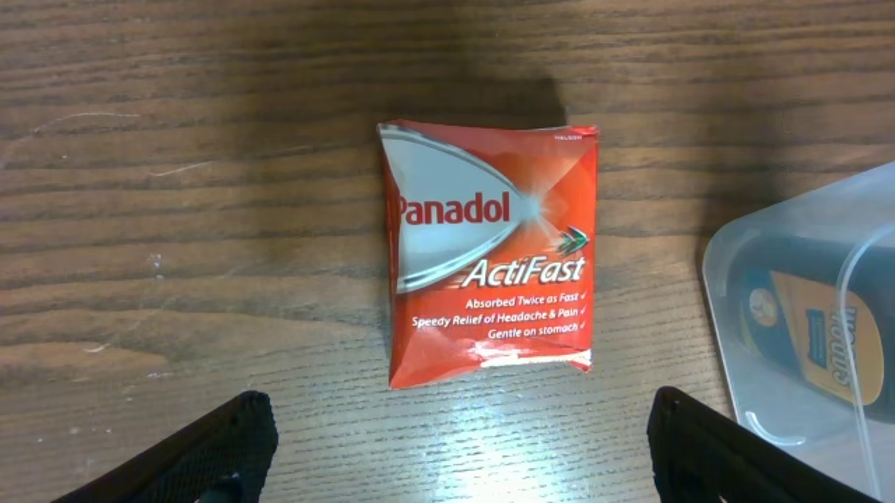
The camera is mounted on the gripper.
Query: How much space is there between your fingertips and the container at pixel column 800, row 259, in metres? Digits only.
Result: 0.132
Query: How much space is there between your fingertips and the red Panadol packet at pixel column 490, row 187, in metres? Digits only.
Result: 0.069
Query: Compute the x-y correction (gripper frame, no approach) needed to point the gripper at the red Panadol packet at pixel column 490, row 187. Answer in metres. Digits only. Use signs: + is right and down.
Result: 0.013, -0.029
